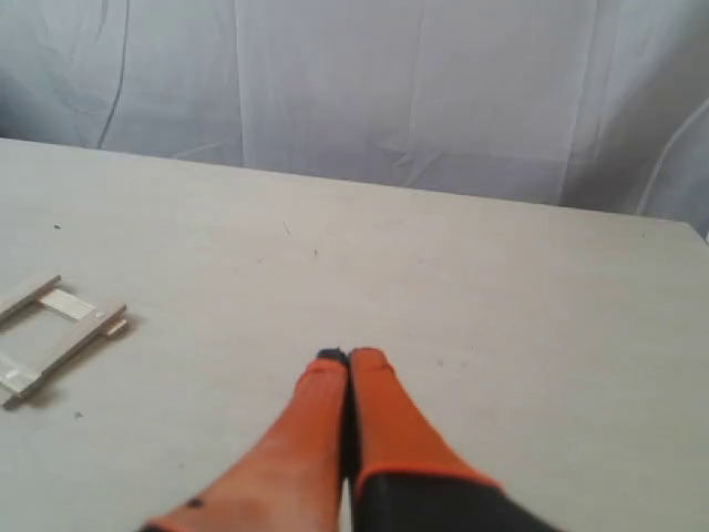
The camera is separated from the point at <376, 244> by 58.3 centimetres.
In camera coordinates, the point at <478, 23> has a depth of 66.3 centimetres.
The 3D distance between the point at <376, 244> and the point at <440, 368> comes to 18.7 centimetres.
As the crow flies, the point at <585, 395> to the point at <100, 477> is 34.0 centimetres.
